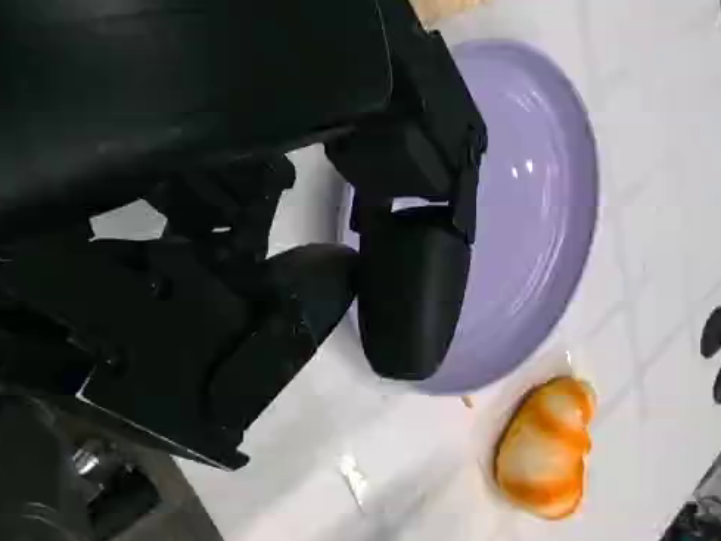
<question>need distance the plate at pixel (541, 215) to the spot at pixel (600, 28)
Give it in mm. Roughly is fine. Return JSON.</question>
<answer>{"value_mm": 132}</answer>
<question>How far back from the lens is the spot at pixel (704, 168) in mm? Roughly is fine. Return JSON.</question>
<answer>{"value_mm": 489}</answer>
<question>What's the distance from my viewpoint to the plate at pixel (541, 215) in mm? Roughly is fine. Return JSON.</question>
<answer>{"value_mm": 368}</answer>
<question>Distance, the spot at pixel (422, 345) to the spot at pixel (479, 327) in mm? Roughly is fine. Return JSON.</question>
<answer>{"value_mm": 227}</answer>
